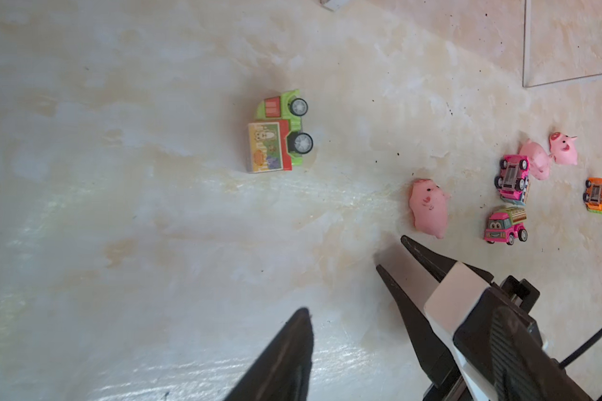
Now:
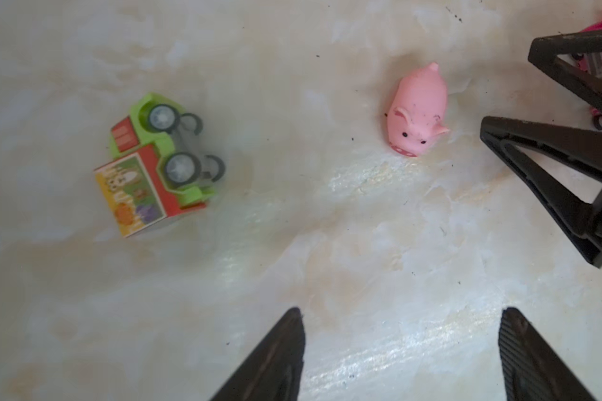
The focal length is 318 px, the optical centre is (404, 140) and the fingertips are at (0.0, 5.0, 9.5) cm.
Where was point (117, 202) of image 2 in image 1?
[257, 148]
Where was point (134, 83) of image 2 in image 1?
[264, 68]
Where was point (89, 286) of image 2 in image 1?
[189, 196]
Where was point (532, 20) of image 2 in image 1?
[486, 130]
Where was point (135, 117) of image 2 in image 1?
[284, 100]
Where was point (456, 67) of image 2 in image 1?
[442, 141]
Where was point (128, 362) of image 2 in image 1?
[194, 260]
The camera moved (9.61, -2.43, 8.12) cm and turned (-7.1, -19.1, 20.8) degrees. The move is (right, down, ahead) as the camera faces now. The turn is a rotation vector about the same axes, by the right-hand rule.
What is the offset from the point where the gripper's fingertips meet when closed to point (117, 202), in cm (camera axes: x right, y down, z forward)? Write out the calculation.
In image 1: (257, 148)
Lens distortion: small
Corrected for the turn = (257, 148) rotated by (7.1, 19.1, -20.8) degrees = (375, 139)
Shift in x = 375 - 117 = 258 px
Pixels from centre = 375 - 404 = -29 px
Depth = (focal length × move right - pixels from centre × move ahead) / shift = (318 × 9.61 - (-29) × 8.12) / 258 = (3055.98 - (-235.48)) / 258 = 3291.46 / 258 = 12.8 cm
Right of the camera ≈ -11.6 cm
Down from the camera ≈ 2.3 cm
Offset = (right, down, depth) - fingertips = (-11.6, 2.3, 12.8) - (0.0, 5.0, 9.5) = (-11.6, -2.7, 3.3) cm
Between the fingers? no
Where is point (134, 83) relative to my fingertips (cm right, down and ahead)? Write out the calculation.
In image 1: (264, 68)
Lens distortion: small
Corrected for the turn = (264, 68) rotated by (7.1, 19.1, -20.8) degrees = (353, 68)
Shift in x = 353 - 134 = 219 px
Pixels from centre = 353 - 404 = -51 px
Depth = (focal length × move right - pixels from centre × move ahead) / shift = (318 × 9.61 - (-51) × 8.12) / 219 = (3055.98 - (-414.12)) / 219 = 3470.1 / 219 = 15.8 cm
Right of the camera = (x - centre x) × depth / focal length = (134 - 404) × 15.8 / 318 = -13.4 cm
Down from the camera = (y - centre y) × depth / focal length = (83 - 140) × 15.8 / 318 = -2.8 cm
Offset = (right, down, depth) - fingertips = (-13.4, -2.8, 15.8) - (0.0, 5.0, 9.5) = (-13.4, -7.8, 6.3) cm
Between the fingers? no
